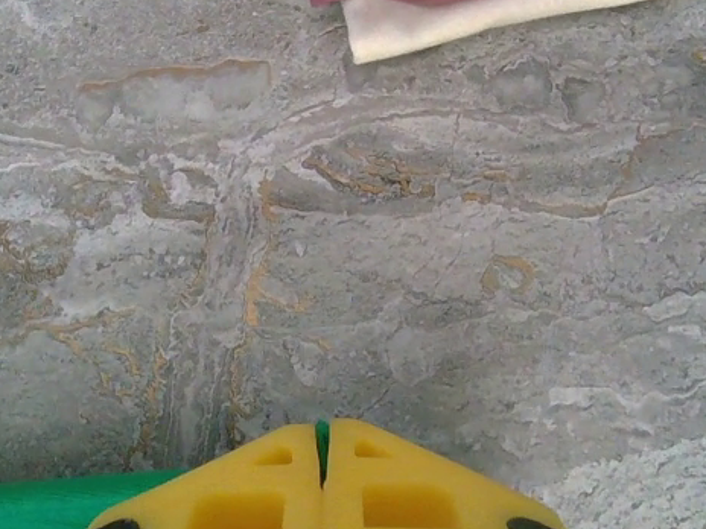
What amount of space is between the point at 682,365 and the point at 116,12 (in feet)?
0.684

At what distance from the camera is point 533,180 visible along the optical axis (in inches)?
6.86

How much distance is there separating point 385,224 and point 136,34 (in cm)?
11.0

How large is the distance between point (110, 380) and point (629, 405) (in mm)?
150

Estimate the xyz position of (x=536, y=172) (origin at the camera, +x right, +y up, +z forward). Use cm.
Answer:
(5.3, 2.7, 17.4)

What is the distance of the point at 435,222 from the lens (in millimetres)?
176

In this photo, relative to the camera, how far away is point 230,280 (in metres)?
0.182

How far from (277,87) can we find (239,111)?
1.5 cm

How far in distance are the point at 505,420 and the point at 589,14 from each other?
12.2cm

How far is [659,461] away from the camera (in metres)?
0.162

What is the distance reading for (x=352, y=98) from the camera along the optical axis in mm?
184

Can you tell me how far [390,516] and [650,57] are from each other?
0.519ft

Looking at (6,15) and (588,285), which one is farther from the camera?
(6,15)

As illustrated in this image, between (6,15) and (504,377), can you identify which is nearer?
(504,377)

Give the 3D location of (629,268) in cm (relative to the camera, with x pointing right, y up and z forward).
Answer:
(7.6, -0.1, 16.8)

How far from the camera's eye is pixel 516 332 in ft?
0.558

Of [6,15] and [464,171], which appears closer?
[464,171]

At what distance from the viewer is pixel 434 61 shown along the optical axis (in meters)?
0.182

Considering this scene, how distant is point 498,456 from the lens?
167mm

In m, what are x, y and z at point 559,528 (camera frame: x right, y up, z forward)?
(0.022, -0.028, 0.065)

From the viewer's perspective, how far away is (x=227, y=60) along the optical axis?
0.627ft
